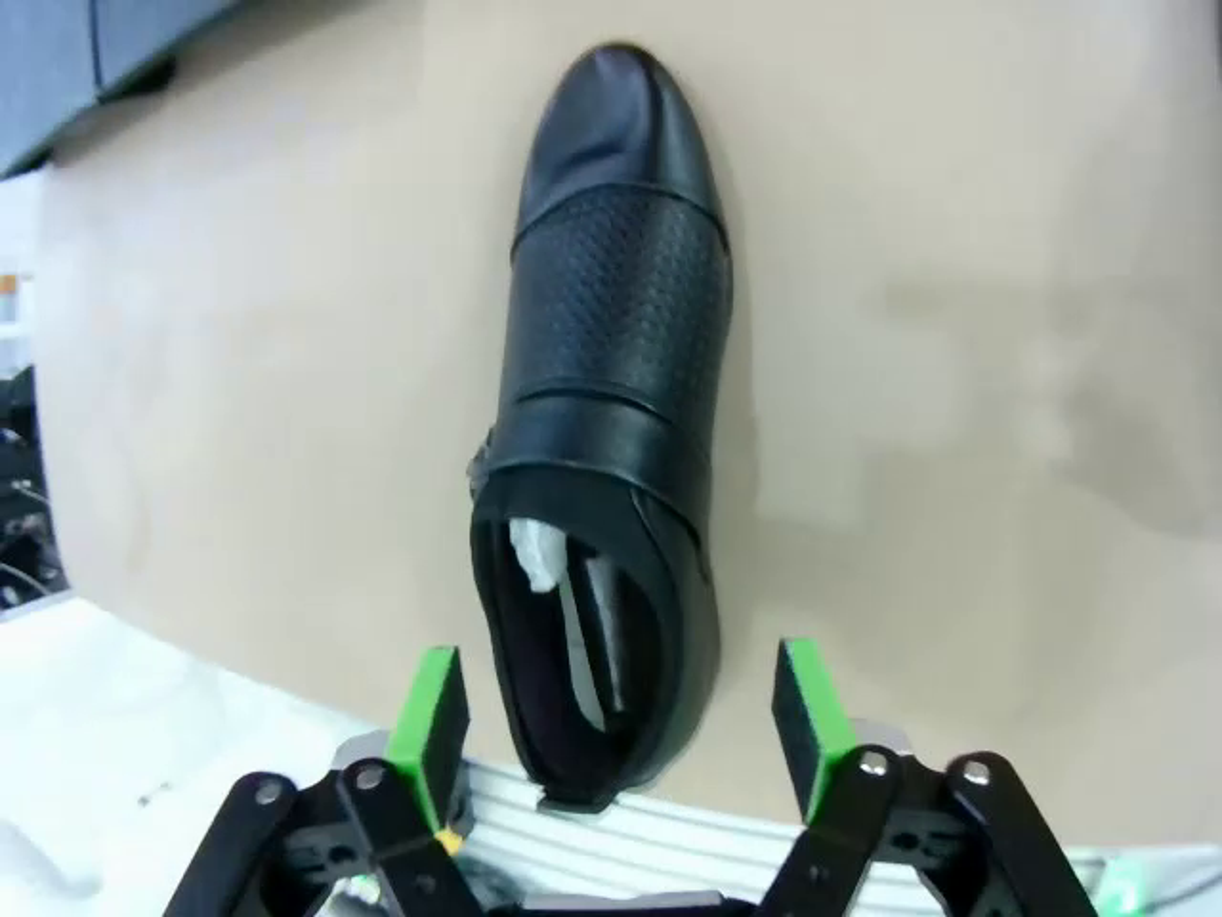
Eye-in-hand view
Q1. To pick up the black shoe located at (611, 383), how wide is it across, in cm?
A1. 6.9

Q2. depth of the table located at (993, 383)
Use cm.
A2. 22.4

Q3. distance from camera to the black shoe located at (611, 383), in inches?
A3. 8.0

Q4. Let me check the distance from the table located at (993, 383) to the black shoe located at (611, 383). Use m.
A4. 0.140

